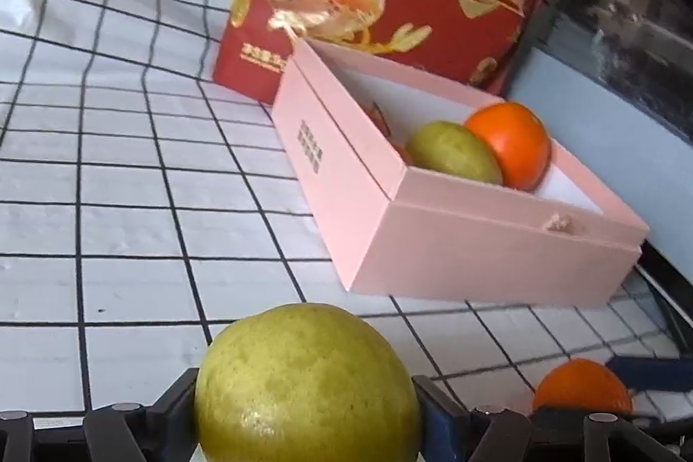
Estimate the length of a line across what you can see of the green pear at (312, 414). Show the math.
Actual size ~ 5.3 cm
Edges: (193, 414), (420, 414)
Size in the image = 420 - 193 = 227 px
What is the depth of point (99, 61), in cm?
34.5
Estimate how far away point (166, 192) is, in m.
0.259
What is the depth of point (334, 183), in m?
0.260
